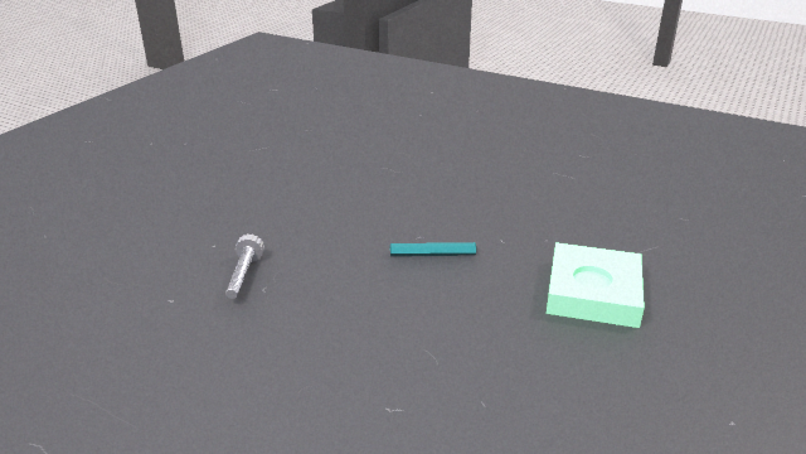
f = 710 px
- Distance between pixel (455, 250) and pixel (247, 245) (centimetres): 14.5
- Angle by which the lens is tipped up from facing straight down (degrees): 59
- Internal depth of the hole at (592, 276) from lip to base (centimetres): 0.4
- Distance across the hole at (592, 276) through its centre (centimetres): 2.5
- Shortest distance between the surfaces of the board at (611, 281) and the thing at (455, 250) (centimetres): 5.3
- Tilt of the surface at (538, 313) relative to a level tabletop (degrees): 0
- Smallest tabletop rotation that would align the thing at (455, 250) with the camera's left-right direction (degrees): 1
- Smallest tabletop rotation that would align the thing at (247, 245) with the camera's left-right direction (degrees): 88
